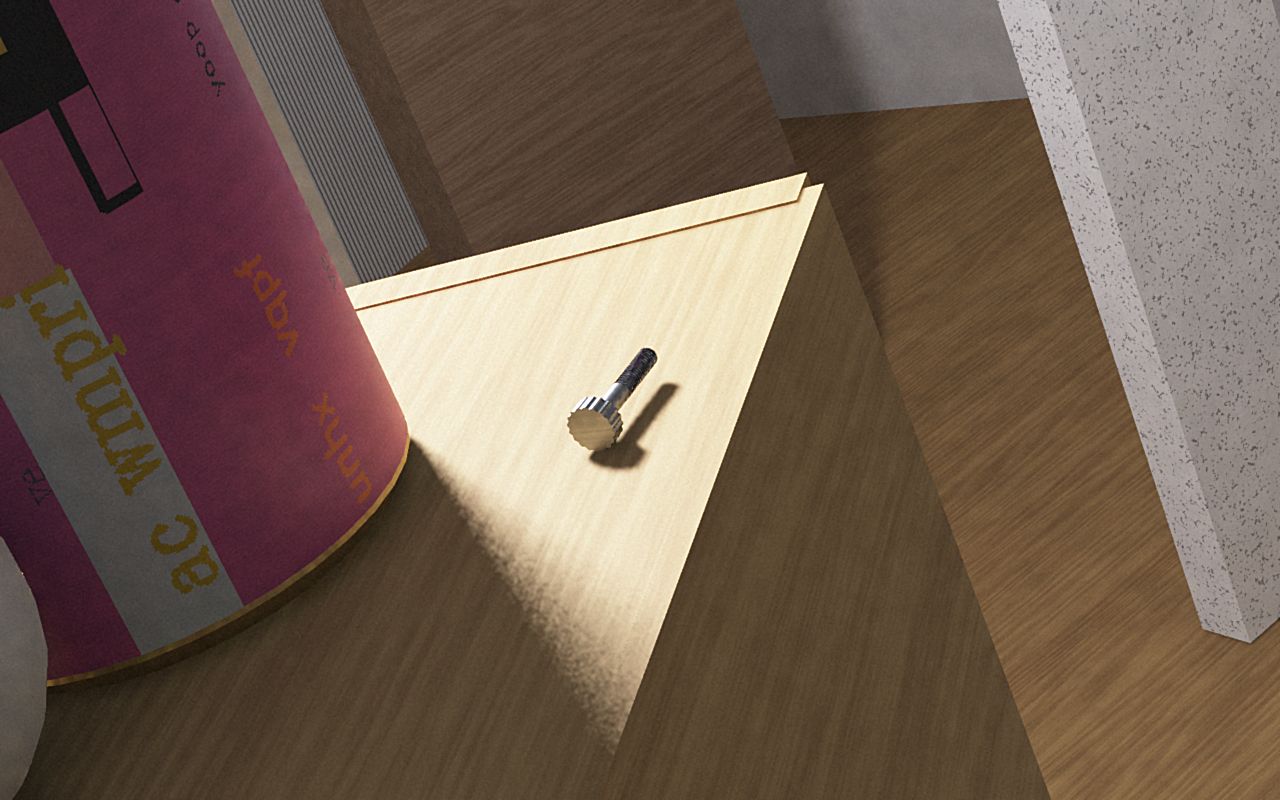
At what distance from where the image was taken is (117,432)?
1.074ft

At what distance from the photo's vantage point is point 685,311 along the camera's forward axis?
384 mm

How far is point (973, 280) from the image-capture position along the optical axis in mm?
3623

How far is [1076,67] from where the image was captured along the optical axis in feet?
7.810

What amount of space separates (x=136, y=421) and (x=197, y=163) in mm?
34

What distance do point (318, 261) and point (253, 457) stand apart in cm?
3.1

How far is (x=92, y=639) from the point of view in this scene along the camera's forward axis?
338mm

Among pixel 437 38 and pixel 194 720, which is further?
pixel 437 38

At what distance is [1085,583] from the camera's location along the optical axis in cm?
286.0

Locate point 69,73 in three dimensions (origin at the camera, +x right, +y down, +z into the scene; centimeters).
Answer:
(-6.9, -3.9, 31.5)

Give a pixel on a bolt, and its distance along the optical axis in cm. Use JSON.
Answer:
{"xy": [603, 413], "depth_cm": 35.0}

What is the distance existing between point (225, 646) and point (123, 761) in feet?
0.078

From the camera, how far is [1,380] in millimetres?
322

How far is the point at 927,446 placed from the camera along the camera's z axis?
325.9 centimetres

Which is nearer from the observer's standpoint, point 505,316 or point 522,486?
point 522,486

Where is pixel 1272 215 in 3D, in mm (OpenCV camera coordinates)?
(624, -182, 2566)

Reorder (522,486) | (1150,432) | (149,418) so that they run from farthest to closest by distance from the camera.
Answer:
1. (1150,432)
2. (522,486)
3. (149,418)

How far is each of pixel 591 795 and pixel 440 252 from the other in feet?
9.186
